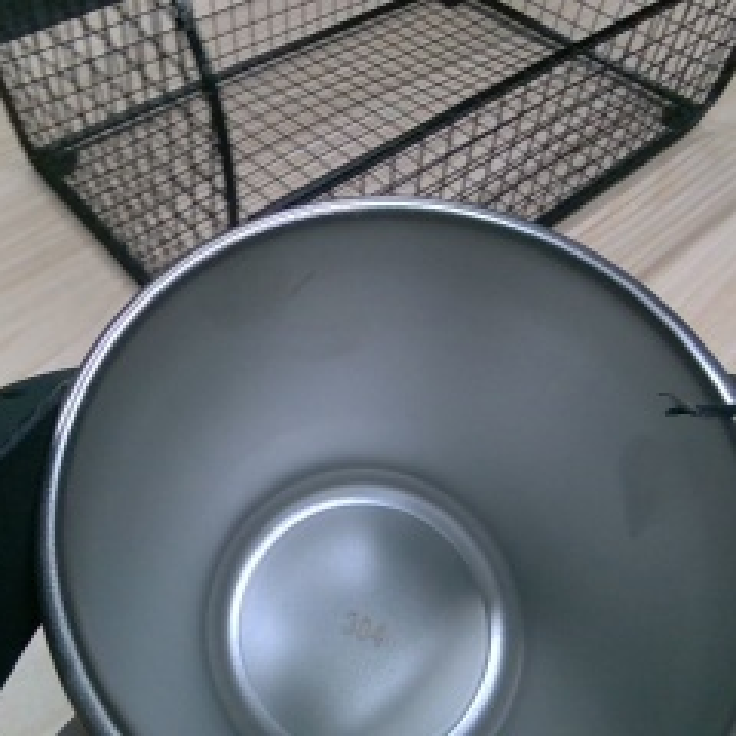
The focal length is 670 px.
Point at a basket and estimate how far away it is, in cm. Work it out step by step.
Pixel: (363, 93)
Edges: (23, 141), (673, 141)
Size in the image = 673 - 23 = 650 px
Actual size ≈ 35.1 cm
Depth = focal length × actual size / size in the image = 670 × 35.1 / 650 = 36.2 cm
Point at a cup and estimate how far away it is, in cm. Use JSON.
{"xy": [409, 507], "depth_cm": 11.8}
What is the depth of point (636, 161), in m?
0.360
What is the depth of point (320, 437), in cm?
11.2
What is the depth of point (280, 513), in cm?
11.5
